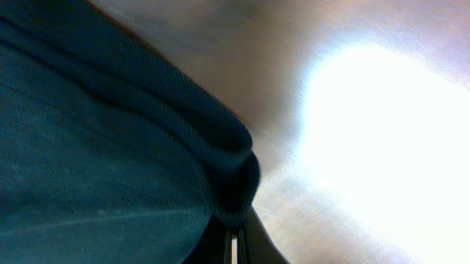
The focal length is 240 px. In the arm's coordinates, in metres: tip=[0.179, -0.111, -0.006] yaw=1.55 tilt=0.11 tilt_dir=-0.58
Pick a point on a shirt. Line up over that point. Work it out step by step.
Shirt: pixel (232, 176)
Spot straight below the gripper: (233, 201)
Offset right in the image: about 0.000 m
Offset up in the image: about 0.015 m
Image right, in the arm's axes = (cos(yaw), sin(yaw)) = (cos(1.55), sin(1.55)) = (0.021, 1.000)
Image up, in the arm's axes = (-sin(yaw), cos(yaw)) = (-1.000, 0.021)
Move = offset right * image right + offset up * image up = 0.000 * (0.021, 1.000) + 0.015 * (-1.000, 0.021) = (-0.015, 0.000) m
New position = tip + move = (0.179, -0.111) + (-0.015, 0.000) = (0.164, -0.111) m
Distance to move = sqrt((-0.015)^2 + 0.000^2) = 0.015 m
Lined up before moving (within 0.02 m)? 0.015 < 0.02, so yes
